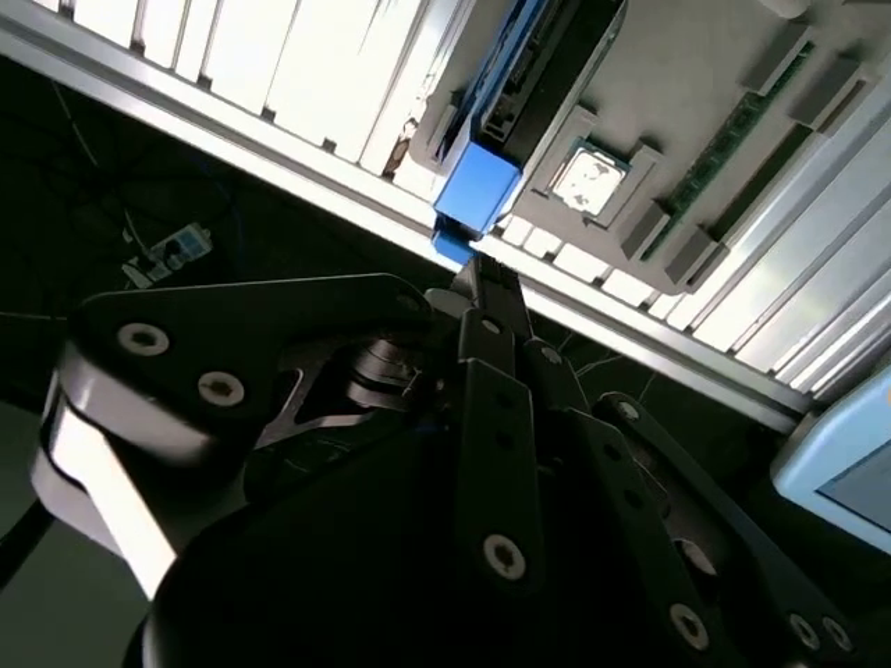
A gripper closing on the processor chip located at (589, 177) needs an opening of about 3.5 cm.
The camera is separated from the processor chip located at (589, 177) by 32.3 cm.
